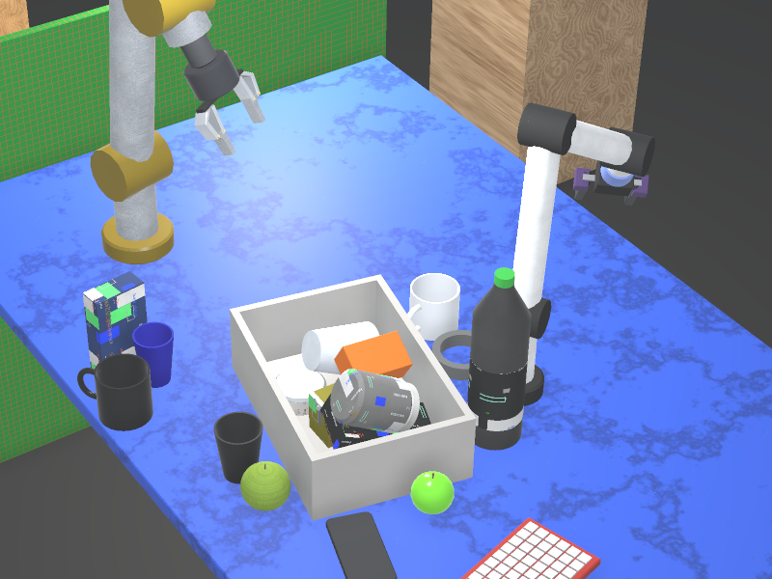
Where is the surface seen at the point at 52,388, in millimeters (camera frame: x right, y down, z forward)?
(-686, 204, 3703)

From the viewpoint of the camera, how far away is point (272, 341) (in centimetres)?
292.9

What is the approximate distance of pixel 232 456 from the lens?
8.805ft

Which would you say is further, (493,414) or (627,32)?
(627,32)

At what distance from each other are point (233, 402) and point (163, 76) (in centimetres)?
84.3

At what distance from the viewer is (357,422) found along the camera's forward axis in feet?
8.638

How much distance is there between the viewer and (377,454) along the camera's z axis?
8.653ft

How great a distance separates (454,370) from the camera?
2.917 m

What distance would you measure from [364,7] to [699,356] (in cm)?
111.1

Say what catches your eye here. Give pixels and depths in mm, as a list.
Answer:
- box (114, 316): 2843 mm
- mug (434, 305): 2961 mm

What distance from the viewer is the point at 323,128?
352.2 cm

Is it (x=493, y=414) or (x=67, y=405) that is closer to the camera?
(x=493, y=414)

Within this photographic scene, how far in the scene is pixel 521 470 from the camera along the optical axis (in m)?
2.761

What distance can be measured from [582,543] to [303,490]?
419 millimetres

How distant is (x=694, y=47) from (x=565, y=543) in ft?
9.214

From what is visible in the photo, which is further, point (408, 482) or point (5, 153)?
point (5, 153)

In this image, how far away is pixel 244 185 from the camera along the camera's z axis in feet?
11.026

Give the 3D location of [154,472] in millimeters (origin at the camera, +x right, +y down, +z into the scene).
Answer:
(-352, 279, 2744)
